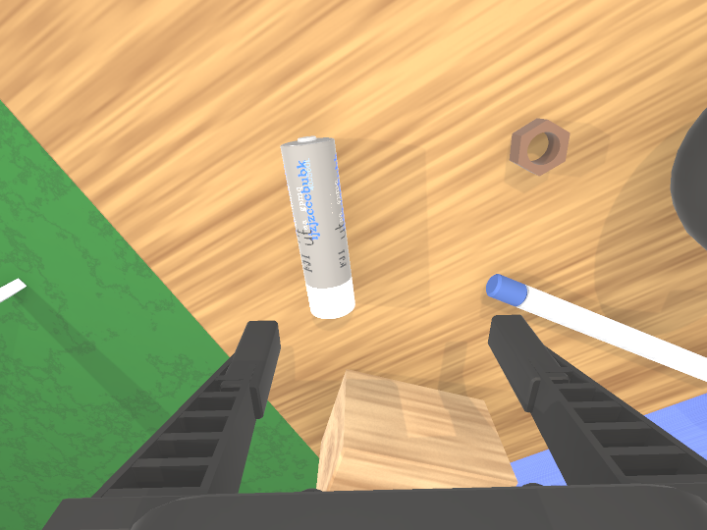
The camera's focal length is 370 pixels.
Query: What depth does the camera see the battery at column 319, row 224 at?
Options: 6.4 centimetres | 12.8 centimetres
Result: 12.8 centimetres
Query: I'd like to know the distance between pixel column 477, row 65 and the pen at column 595, row 326.
Options: 7.2 centimetres | 17.8 centimetres | 4.6 centimetres | 11.3 centimetres
Result: 11.3 centimetres
Query: How far is the block at column 408, row 439 from me, looking through this camera?
Options: 14.8 centimetres | 9.2 centimetres
Result: 14.8 centimetres
Query: How far is the pen at column 595, row 326 from where the picture was taken?
Options: 7.8 centimetres | 15.4 centimetres
Result: 15.4 centimetres
Query: Depth-wise, pixel column 90, row 241 or pixel column 477, row 65: which comes first?
Options: pixel column 90, row 241 | pixel column 477, row 65
Result: pixel column 477, row 65
Query: Which one is farther, camera-wise: the nut at column 552, row 151 or pixel column 189, row 306?
Options: pixel column 189, row 306 | the nut at column 552, row 151
Result: pixel column 189, row 306
